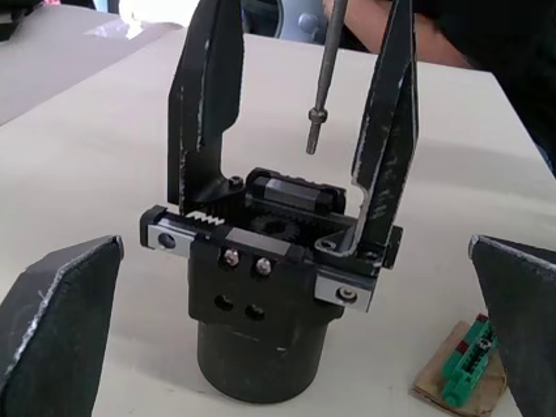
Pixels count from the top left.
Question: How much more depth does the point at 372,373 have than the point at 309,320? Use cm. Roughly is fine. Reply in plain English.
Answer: 4 cm, approximately.

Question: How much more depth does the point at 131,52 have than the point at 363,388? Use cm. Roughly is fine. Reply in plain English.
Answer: 34 cm, approximately.

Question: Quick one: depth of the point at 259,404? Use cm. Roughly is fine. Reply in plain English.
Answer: Maybe 18 cm.

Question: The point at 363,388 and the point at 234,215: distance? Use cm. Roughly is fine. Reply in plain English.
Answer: Straight line: 8 cm.

